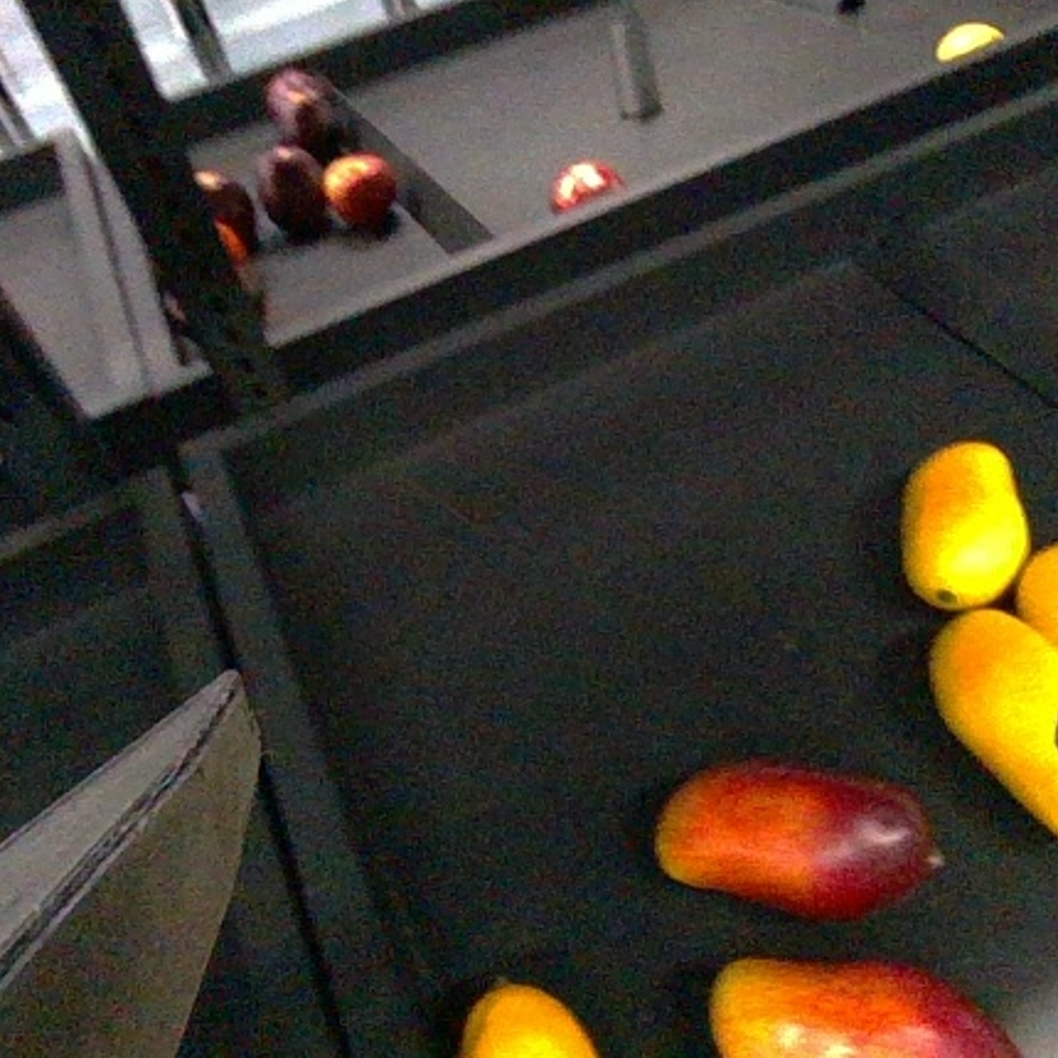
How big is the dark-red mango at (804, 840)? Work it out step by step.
True span ~ 12.1 cm
Edge pixels: (663, 811), (938, 869)
Apparent span = sqrt((938 - 663)**2 + (869 - 811)**2) = 281 px
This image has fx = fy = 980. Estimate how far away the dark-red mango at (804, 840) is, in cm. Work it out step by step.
Depth = focal length * true span / apparent span = 980 * 12.1 / 281 = 42.2 cm
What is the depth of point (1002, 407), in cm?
69.3
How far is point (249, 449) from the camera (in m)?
0.719
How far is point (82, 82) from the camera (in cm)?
60.5
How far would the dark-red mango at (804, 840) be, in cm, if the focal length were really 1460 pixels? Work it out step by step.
Depth = focal length * true span / apparent span = 1460 * 12.1 / 281 = 62.9 cm
